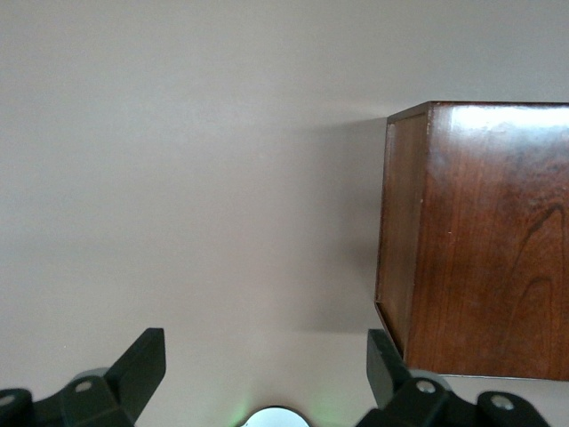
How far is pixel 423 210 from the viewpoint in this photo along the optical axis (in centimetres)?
41.0

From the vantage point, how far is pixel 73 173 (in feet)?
2.10

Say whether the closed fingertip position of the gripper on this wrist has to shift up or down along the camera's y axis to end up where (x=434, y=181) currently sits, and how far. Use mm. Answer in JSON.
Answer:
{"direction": "up", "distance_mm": 105}

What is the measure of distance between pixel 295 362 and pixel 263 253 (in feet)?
0.77

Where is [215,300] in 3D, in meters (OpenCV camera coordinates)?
(-0.140, 0.162, 0.672)

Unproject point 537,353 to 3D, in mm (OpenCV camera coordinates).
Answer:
(318, 173, 434)

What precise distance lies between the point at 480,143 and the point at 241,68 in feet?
1.30

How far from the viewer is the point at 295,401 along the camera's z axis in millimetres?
704

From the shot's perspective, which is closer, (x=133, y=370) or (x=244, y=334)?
(x=133, y=370)

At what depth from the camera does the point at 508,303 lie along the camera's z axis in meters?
0.42

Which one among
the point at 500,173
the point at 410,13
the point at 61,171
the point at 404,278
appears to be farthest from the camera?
the point at 61,171

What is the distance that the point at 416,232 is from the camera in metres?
0.42

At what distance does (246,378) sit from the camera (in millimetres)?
700

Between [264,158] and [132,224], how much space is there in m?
0.28

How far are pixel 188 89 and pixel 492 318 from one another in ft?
1.90

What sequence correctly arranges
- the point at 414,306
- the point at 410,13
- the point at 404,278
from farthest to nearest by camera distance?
the point at 410,13
the point at 404,278
the point at 414,306

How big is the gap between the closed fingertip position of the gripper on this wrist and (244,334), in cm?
55.0

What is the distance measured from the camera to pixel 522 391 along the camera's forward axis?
66.7 centimetres

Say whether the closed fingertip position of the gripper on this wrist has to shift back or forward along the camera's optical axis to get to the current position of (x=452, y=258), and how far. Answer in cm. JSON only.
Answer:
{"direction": "forward", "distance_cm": 25.3}

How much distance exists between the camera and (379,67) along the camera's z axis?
57.6 cm

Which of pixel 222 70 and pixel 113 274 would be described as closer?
pixel 222 70

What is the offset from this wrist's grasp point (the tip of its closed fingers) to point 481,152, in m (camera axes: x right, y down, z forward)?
(0.233, -0.137, 0.228)

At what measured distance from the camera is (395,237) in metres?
0.52

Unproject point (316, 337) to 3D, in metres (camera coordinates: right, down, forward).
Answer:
(0.056, 0.236, 0.675)

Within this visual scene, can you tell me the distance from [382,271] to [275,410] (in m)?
0.37

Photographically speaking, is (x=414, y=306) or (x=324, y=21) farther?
(x=324, y=21)

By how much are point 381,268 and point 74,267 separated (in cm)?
59.1
